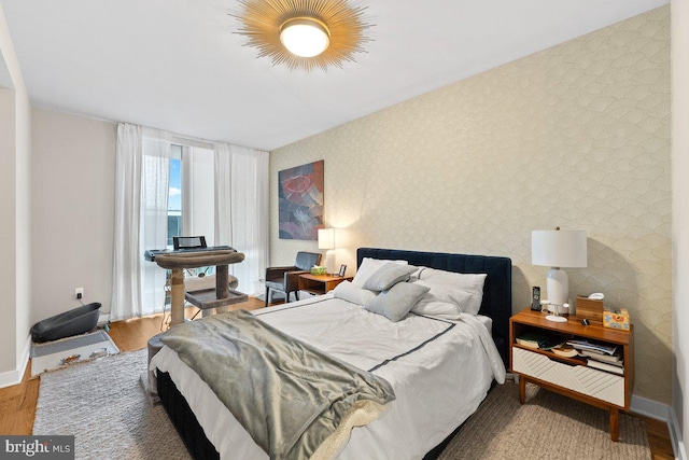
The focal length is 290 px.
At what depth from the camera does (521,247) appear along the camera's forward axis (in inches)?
99.6

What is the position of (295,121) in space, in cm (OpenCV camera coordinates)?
(-67, -148, 400)

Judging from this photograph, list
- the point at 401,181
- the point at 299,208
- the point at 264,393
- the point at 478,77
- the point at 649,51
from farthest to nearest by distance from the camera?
the point at 299,208 > the point at 401,181 > the point at 478,77 > the point at 649,51 > the point at 264,393

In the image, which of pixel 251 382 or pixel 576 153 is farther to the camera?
pixel 576 153

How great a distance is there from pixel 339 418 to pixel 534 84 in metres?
2.83

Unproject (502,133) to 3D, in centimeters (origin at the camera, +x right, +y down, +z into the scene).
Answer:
(141, -87, 262)

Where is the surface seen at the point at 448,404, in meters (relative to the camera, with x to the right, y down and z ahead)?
(0.57, 0.96, 1.62)

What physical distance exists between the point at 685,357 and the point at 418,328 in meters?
1.41

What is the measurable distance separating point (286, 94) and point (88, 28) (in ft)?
5.30

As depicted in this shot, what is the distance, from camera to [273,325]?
2.18m

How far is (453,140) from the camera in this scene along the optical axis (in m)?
2.95

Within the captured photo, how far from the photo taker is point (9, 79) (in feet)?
7.43

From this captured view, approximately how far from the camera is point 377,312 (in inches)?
96.9

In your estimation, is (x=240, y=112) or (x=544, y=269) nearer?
(x=544, y=269)

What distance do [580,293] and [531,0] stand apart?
208cm

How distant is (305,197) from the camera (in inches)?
187

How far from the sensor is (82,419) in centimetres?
197

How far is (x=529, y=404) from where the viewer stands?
84.4 inches

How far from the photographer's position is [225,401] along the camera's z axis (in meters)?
1.29

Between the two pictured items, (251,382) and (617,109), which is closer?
(251,382)

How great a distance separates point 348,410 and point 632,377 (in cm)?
206

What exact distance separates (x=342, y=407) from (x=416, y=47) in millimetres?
2544

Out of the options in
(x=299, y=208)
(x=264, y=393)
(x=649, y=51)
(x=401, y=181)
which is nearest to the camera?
(x=264, y=393)
